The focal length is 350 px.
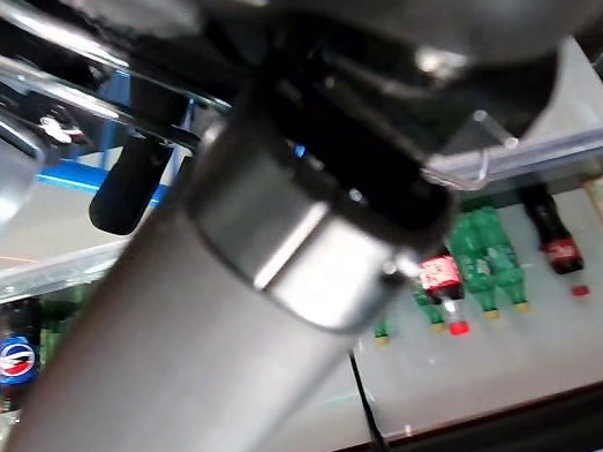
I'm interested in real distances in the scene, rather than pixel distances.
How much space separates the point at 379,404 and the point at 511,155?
1.710 feet

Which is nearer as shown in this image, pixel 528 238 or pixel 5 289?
pixel 5 289

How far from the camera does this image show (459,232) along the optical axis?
2.398 feet

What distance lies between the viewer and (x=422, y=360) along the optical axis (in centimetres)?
71.1

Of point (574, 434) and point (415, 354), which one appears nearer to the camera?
point (574, 434)

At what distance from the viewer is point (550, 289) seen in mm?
726

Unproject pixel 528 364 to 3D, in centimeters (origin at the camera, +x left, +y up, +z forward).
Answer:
(-44.8, -27.4, 68.9)

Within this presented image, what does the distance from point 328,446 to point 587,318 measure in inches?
22.85

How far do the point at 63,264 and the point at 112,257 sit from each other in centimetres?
8.1

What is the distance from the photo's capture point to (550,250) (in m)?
0.72

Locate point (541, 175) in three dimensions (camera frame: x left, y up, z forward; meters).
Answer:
(-0.409, 0.086, 0.595)

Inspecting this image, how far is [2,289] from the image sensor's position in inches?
21.04

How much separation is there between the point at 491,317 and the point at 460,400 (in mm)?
175

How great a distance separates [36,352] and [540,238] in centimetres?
99.4

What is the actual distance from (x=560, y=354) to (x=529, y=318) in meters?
0.08

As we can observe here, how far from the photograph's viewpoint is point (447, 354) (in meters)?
0.71

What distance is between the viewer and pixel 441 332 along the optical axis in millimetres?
722

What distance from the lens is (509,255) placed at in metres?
0.69

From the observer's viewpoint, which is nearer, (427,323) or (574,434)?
(574,434)

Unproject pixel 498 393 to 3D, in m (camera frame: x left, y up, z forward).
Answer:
(-0.384, -0.327, 0.679)

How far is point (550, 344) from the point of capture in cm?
69.6
